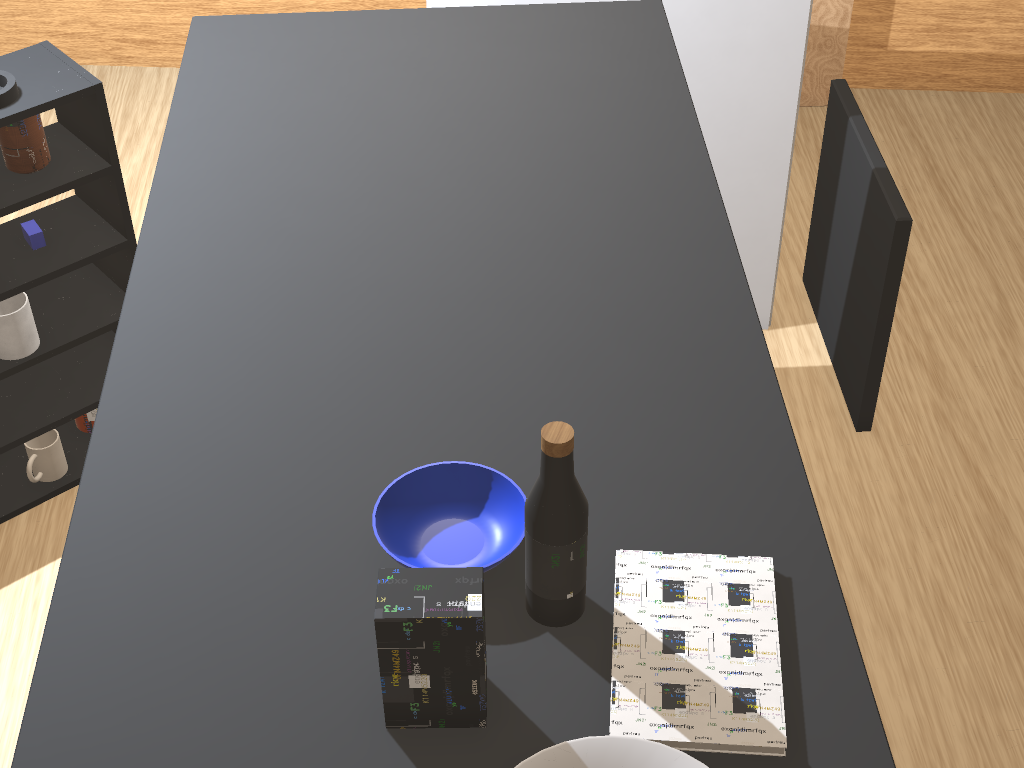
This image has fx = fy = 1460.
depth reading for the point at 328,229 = 2.0 m
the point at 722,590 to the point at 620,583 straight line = 0.1 m
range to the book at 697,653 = 1.4 m
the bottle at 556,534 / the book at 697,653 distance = 0.2 m
